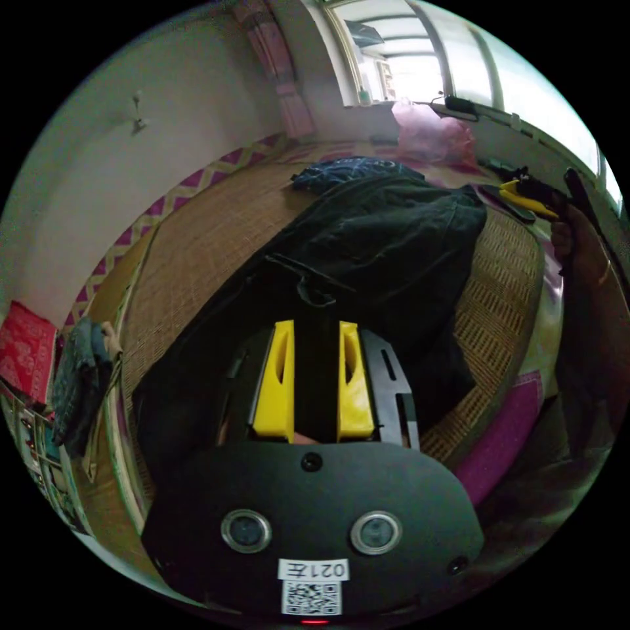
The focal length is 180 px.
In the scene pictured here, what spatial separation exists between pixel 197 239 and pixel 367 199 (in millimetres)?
678

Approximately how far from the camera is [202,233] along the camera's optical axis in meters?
0.667

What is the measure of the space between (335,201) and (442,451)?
1.789 feet

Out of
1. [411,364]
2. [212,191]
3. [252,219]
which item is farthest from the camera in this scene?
[212,191]

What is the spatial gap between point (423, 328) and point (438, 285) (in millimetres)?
85

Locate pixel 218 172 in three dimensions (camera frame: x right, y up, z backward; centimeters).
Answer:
(-105.2, 157.7, -140.4)

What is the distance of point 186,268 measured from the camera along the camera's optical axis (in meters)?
0.535

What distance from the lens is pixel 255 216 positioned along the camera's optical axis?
0.594 m

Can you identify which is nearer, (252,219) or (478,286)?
(478,286)

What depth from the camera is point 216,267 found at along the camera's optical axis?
18.62 inches

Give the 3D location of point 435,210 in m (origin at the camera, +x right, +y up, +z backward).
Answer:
(0.271, 0.258, -0.334)

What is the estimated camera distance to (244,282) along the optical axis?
1.183 feet

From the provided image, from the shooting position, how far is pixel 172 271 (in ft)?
1.839

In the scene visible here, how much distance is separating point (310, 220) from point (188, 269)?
44.2 centimetres

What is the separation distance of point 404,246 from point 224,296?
0.372 metres

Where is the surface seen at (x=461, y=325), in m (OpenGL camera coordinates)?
(0.230, -0.005, -0.248)

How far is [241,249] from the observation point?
0.486 meters

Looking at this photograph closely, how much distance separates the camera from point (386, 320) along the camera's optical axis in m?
0.252

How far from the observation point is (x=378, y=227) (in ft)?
1.101

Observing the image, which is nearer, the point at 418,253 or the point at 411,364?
the point at 411,364

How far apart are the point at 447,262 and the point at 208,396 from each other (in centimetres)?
46.3

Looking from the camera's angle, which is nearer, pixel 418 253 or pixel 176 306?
pixel 418 253

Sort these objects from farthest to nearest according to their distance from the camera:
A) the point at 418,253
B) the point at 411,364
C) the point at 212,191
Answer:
the point at 212,191, the point at 418,253, the point at 411,364
